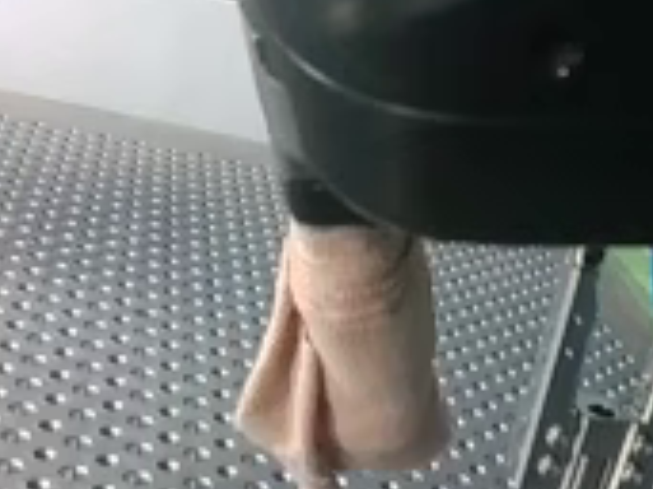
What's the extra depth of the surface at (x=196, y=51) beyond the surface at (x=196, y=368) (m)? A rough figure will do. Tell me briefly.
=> Roughly 0.77 meters.
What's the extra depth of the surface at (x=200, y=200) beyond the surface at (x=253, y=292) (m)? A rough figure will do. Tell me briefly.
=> Roughly 0.12 meters.
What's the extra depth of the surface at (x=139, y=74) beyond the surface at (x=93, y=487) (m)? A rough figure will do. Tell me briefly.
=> Roughly 0.87 meters.
